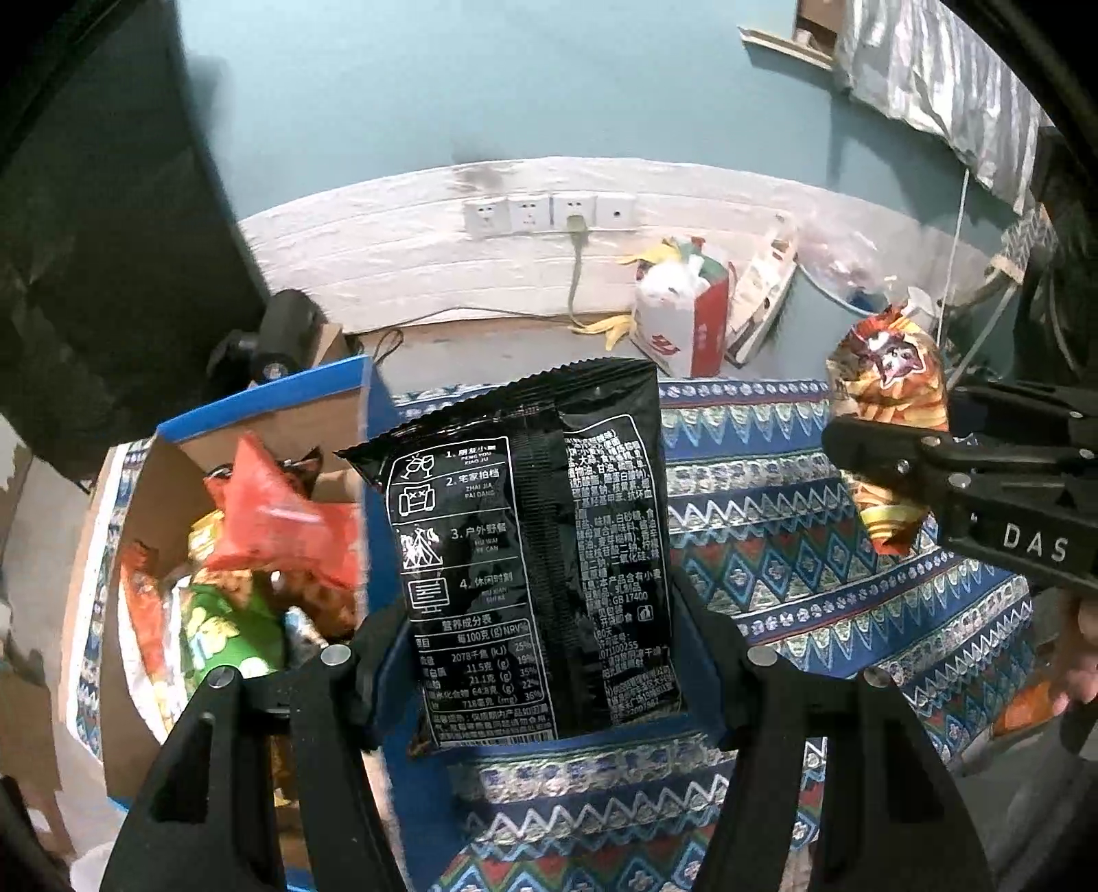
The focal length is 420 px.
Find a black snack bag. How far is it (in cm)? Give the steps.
Pixel: (528, 493)
Endpoints: (404, 594), (666, 526)
Size in the image = sqrt((666 - 404)**2 + (594 - 526)**2) = 271 px
Real size ~ 6.2 cm
Depth = focal length * real size / size in the image = 420 * 6.2 / 271 = 9.6 cm
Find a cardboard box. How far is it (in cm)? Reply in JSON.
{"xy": [329, 407], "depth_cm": 27.3}
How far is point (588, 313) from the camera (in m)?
0.944
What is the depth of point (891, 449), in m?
0.103
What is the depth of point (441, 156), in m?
0.606
